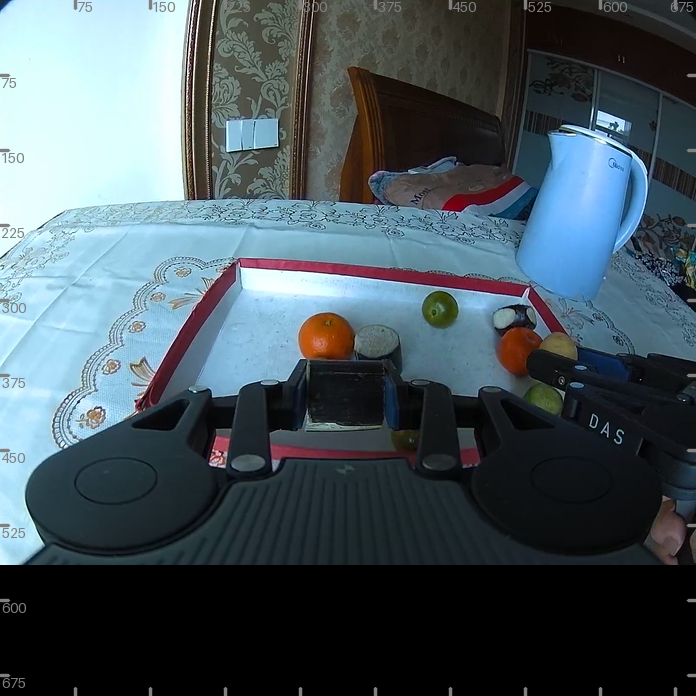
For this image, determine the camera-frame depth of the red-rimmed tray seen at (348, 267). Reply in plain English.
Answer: In camera coordinates, the red-rimmed tray seen at (348, 267) has a depth of 12.5 inches.
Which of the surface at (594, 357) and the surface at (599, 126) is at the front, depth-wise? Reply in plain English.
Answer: In the comparison between the surface at (594, 357) and the surface at (599, 126), the closer to the camera is the surface at (594, 357).
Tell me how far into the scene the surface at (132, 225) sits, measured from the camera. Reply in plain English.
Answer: The camera sees the surface at (132, 225) at a depth of 17.8 inches.
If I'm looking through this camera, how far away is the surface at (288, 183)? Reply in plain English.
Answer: The camera's distance to the surface at (288, 183) comes out to 40.2 inches.
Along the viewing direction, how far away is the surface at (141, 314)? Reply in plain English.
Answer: The estimated depth of the surface at (141, 314) from the camera is 10.8 inches.
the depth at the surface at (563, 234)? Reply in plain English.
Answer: The camera is separated from the surface at (563, 234) by 14.4 inches.
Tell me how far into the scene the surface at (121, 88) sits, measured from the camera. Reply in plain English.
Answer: The depth at the surface at (121, 88) is 21.4 inches.
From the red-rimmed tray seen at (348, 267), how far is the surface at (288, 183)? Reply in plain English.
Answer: Measured point to point, the red-rimmed tray seen at (348, 267) and the surface at (288, 183) are 31.4 inches apart.
